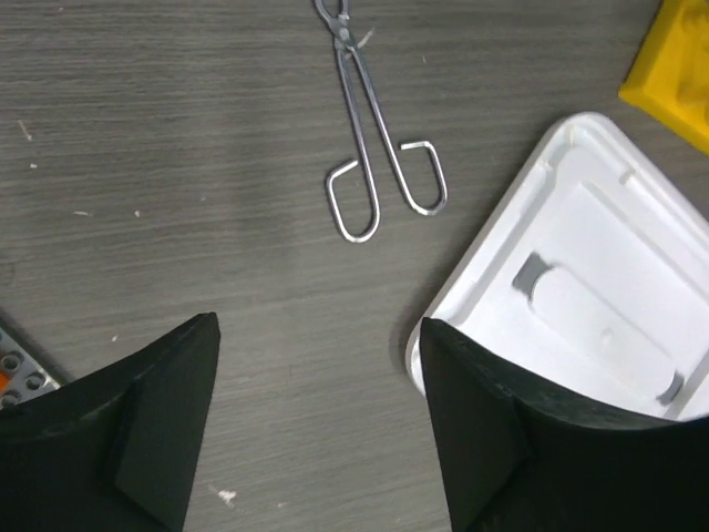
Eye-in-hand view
> Checking: how far is pixel (x=89, y=336) from my camera right now?
0.260 meters
> Can you tell how far pixel (x=307, y=52) is from the camera?
0.271 meters
> Could you estimate how far pixel (x=423, y=490) is from the camera?
0.355 meters
> which is deeper pixel (x=476, y=173) or pixel (x=243, y=159)
Pixel (x=476, y=173)
> Tell me the distance from the viewpoint to pixel (x=176, y=85).
0.252 meters
